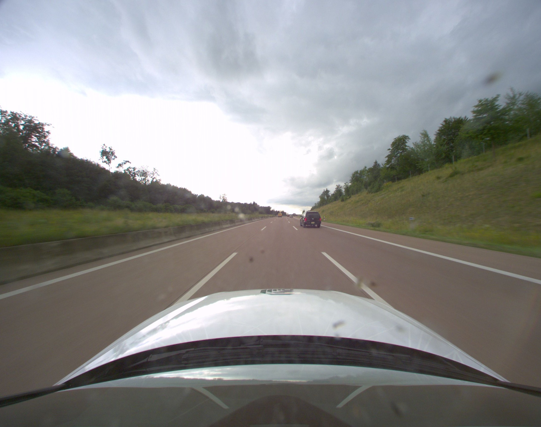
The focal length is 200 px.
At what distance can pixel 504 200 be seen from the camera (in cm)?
1443

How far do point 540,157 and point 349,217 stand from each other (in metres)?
24.4

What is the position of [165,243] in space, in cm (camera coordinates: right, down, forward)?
(-601, 170, 1123)

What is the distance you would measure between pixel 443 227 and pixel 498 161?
599 inches

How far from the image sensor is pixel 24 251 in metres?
5.22

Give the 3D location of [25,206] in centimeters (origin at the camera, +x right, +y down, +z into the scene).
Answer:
(-3454, -76, 2809)

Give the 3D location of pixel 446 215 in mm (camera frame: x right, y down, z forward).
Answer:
(14668, 254, 17199)

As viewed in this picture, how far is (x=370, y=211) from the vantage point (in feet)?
116

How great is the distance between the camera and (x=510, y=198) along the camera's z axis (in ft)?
47.2

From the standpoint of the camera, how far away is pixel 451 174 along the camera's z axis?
1058 inches

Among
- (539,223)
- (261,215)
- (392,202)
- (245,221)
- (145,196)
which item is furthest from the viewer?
(261,215)

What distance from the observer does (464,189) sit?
806 inches

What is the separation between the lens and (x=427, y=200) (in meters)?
23.2

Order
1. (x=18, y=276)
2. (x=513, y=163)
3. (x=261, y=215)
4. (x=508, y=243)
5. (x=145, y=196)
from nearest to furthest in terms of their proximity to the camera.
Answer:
(x=18, y=276) → (x=508, y=243) → (x=513, y=163) → (x=145, y=196) → (x=261, y=215)

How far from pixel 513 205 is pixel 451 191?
29.9 feet

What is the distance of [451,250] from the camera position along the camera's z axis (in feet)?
26.0

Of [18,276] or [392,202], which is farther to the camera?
[392,202]

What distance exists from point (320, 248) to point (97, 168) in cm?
5861

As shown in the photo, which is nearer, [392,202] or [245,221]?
[392,202]

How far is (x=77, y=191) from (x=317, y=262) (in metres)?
59.1

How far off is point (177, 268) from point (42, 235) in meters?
4.13

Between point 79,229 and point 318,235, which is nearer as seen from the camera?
point 79,229

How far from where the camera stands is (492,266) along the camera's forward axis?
5.57 m
